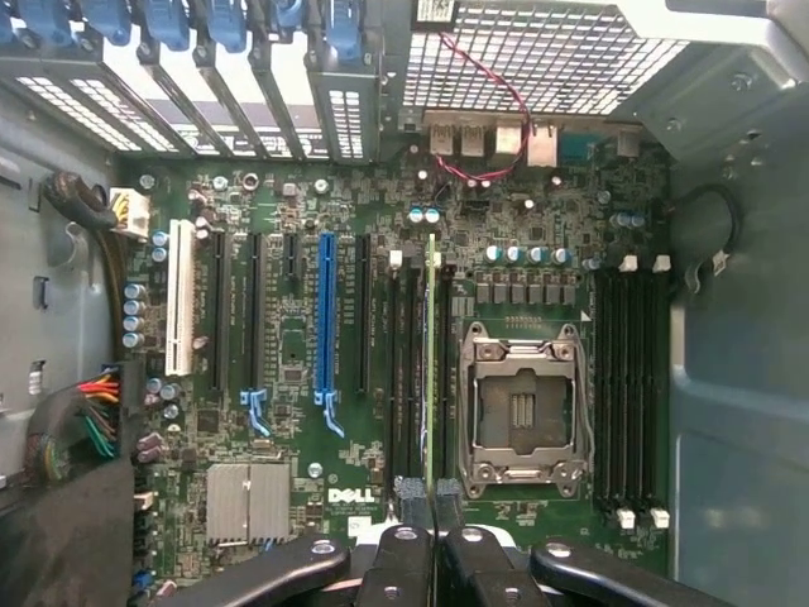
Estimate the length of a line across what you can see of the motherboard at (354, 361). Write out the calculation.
Real span ≈ 30.4 cm
Edge pixels: (146, 368), (664, 353)
Apparent span = √((664 − 146)² + (368 − 353)²) = 518 px
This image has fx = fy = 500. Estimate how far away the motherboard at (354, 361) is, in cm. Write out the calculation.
Distance = focal length × real span ÷ apparent span = 500 × 30.4 ÷ 518 = 29.3 cm
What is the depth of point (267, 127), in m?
0.24
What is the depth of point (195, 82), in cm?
19.8
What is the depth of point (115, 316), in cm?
27.9
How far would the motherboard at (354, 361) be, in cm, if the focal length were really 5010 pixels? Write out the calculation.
Distance = focal length × real span ÷ apparent span = 5010 × 30.4 ÷ 518 = 294.0 cm
